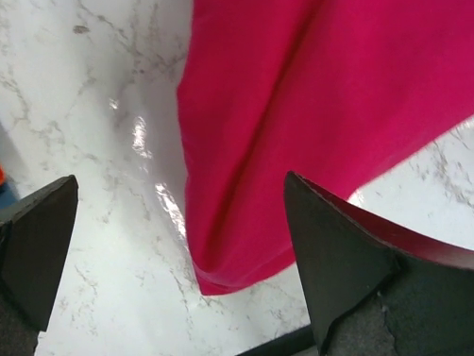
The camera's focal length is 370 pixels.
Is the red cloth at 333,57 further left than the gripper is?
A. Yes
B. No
B
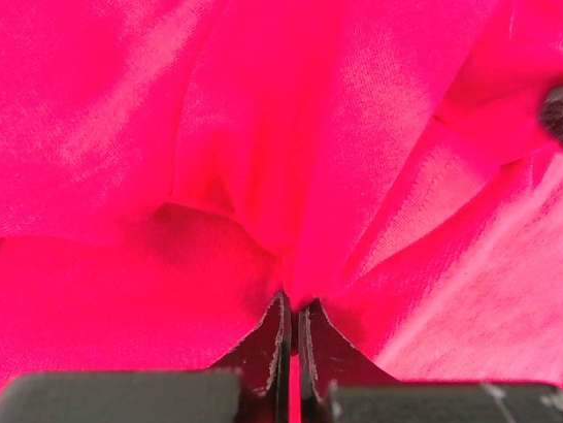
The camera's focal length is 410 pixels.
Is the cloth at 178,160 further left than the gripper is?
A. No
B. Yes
B
